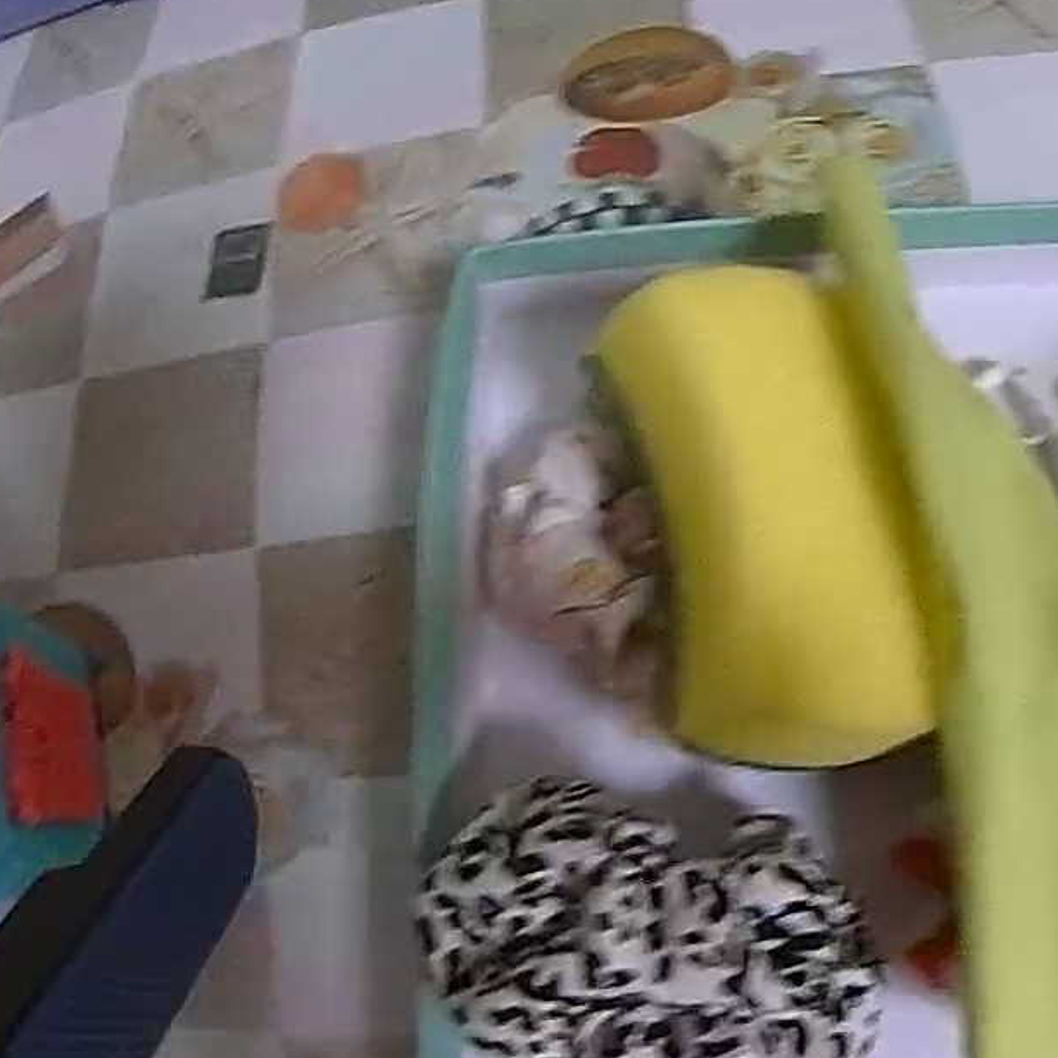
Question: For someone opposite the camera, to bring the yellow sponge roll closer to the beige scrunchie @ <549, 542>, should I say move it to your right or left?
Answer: right

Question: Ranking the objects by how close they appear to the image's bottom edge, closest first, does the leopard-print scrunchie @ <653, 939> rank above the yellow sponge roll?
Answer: yes

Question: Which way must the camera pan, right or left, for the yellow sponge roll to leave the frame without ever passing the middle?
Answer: left

